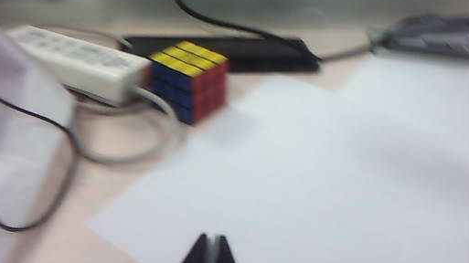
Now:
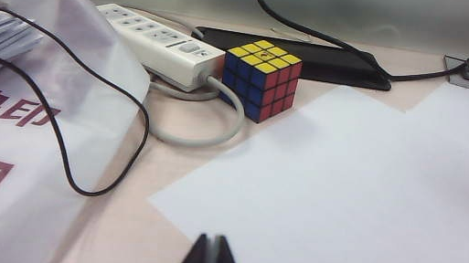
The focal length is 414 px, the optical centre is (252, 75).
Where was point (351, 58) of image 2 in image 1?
[278, 47]
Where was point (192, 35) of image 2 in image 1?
[116, 46]
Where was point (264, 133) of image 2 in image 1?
[200, 135]
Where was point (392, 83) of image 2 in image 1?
[321, 64]
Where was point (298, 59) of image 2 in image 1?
[223, 56]
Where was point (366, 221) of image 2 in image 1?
[303, 202]
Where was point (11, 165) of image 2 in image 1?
out of view
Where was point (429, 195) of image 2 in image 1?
[360, 166]
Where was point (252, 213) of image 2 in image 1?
[193, 216]
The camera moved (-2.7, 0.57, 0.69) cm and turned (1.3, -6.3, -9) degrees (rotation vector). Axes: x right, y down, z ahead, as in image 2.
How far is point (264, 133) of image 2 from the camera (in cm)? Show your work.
Same point in image 1: (200, 135)
Lens distortion: small
With the camera's turn undone = (200, 135) rotated by (-1.3, 6.3, 9) degrees = (236, 139)
Shift in x = 236 − 264 = -28 px
Pixels from centre = 236 − 252 = -16 px
Depth = (focal length × move right − pixels from centre × move ahead) / shift = (414 × (-2.7) − (-16) × 0.69) / (-28) = (-1117.8 − (-11.04)) / (-28) = -1106.76 / (-28) = 39.5 cm
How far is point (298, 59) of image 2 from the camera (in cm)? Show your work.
Same point in image 1: (223, 56)
Lens distortion: small
With the camera's turn undone = (223, 56) rotated by (-1.3, 6.3, 9) degrees = (271, 65)
Shift in x = 271 − 298 = -27 px
Pixels from centre = 271 − 252 = 19 px
Depth = (focal length × move right − pixels from centre × move ahead) / shift = (414 × (-2.7) − 19 × 0.69) / (-27) = (-1117.8 − 13.11) / (-27) = -1130.91 / (-27) = 41.9 cm
